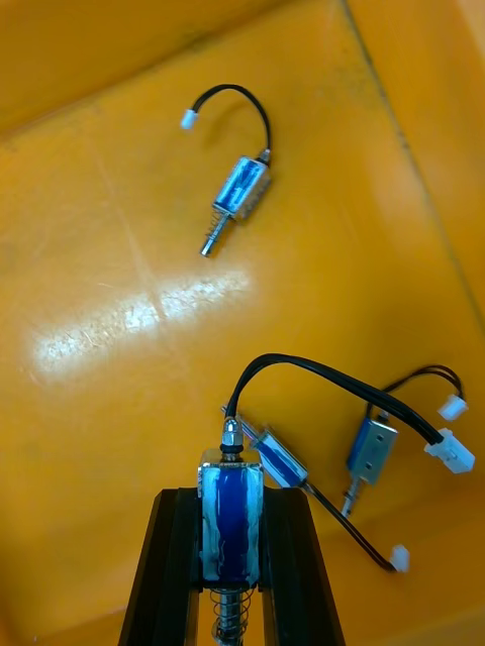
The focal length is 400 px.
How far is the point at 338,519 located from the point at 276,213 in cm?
16.3

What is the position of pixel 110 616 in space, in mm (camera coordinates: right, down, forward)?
(-68, 168, 217)

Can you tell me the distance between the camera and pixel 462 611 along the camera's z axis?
0.14 meters

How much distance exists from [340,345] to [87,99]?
0.633 feet

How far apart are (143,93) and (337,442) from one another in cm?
21.6

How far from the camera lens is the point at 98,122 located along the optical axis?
0.22 metres

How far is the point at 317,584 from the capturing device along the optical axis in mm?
74

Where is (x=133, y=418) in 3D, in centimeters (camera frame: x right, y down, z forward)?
(-5.4, 5.7, 21.7)

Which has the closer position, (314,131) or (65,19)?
(65,19)

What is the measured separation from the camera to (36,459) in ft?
0.72

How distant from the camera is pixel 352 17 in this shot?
20.7 centimetres

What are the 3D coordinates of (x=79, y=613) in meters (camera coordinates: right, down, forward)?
(-0.086, 0.168, 0.219)

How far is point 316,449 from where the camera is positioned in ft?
0.69

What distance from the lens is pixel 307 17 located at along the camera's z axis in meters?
0.21

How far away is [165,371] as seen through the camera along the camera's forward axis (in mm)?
215

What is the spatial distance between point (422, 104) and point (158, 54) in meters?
0.14

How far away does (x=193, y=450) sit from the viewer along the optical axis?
0.21m

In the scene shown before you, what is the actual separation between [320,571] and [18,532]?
0.702 ft

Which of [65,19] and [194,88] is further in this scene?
[194,88]

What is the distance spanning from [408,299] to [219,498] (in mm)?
156
